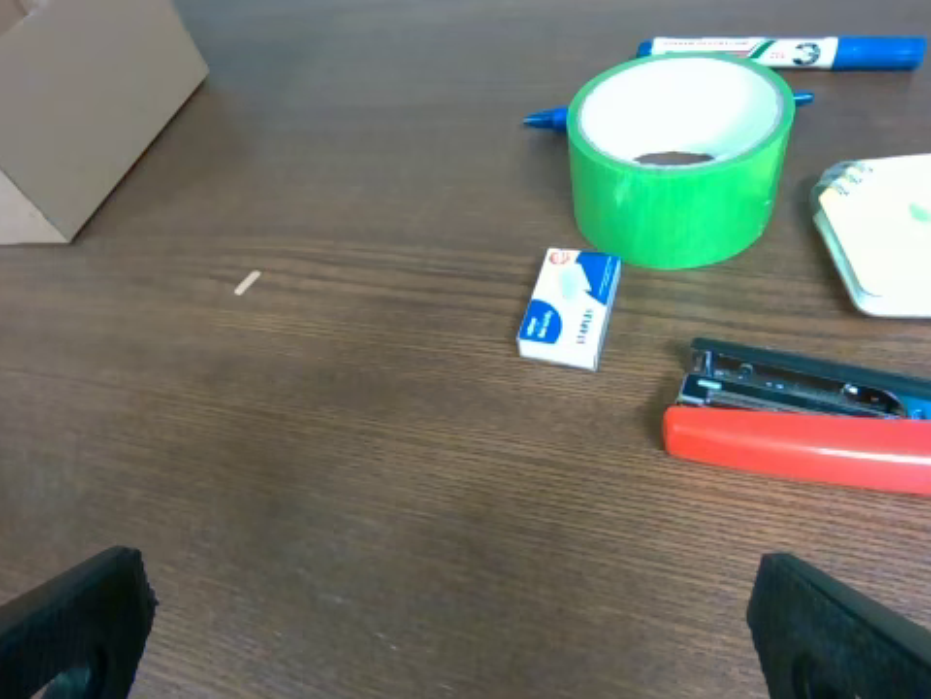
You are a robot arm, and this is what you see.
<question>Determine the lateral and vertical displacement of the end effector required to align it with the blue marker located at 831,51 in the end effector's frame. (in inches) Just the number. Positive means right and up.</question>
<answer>[7.7, 3.0]</answer>
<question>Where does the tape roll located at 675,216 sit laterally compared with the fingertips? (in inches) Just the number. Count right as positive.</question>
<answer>3.5</answer>
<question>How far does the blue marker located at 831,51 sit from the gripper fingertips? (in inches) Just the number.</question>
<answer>14.1</answer>
